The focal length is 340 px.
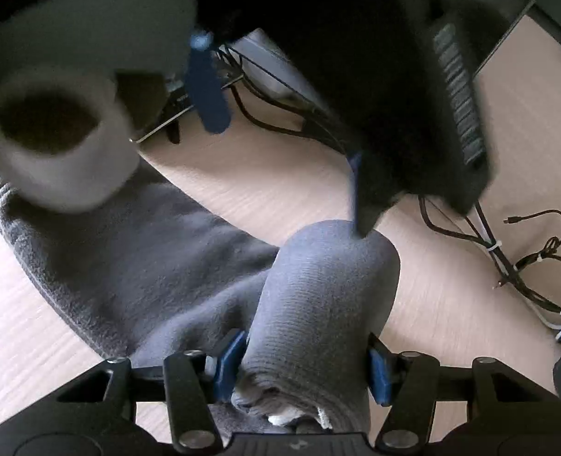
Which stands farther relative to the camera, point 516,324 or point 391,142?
point 516,324

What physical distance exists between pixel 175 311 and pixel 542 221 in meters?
0.446

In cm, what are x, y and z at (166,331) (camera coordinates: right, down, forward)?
(-6.0, 5.3, 16.7)

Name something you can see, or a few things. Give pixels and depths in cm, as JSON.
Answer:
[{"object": "desk", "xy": [442, 275], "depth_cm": 34.2}]

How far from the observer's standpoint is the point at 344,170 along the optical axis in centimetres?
38.9

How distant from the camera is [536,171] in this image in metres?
0.347

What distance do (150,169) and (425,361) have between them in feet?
0.732

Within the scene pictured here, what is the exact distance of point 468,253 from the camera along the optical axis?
412mm

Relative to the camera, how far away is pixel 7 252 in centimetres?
15.3

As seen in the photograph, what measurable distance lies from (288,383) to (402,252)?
26.2cm

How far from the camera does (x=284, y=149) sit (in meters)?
0.360

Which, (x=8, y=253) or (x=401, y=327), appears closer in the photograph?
(x=8, y=253)

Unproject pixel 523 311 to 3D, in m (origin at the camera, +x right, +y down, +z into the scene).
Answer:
(0.348, 0.112, 0.393)

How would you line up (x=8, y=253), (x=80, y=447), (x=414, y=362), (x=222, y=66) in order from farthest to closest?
1. (x=222, y=66)
2. (x=8, y=253)
3. (x=414, y=362)
4. (x=80, y=447)

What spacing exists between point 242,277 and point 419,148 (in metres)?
0.148

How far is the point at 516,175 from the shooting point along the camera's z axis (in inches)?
14.27

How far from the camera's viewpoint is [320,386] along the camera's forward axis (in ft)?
0.332

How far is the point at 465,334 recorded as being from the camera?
0.961 ft
